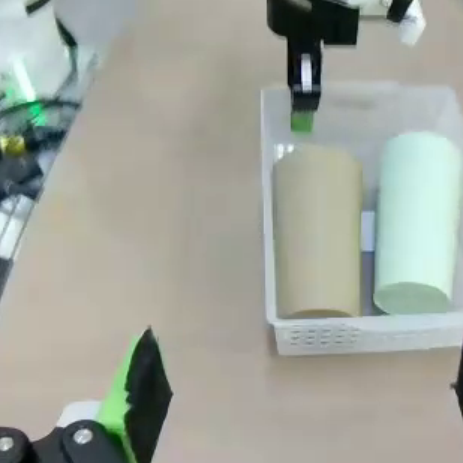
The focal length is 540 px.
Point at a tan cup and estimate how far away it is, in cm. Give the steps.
Pixel: (318, 230)
Edges: (273, 230), (360, 230)
Size in the image = 360 - 273 = 87 px
Physical size ≈ 7.3 cm
Distance from the camera = focal length * physical size / size in the image = 540 * 7.3 / 87 = 45.3 cm
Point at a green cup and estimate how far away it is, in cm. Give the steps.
Pixel: (418, 224)
Edges: (376, 221), (459, 225)
Size in the image = sqrt((459 - 376)^2 + (225 - 221)^2) = 83 px
Physical size ≈ 7.3 cm
Distance from the camera = focal length * physical size / size in the image = 540 * 7.3 / 83 = 47.5 cm
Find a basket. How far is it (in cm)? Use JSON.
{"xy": [393, 330], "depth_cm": 39.7}
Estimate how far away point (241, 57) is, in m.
0.746
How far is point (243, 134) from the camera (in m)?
0.632
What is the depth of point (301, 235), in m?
0.437
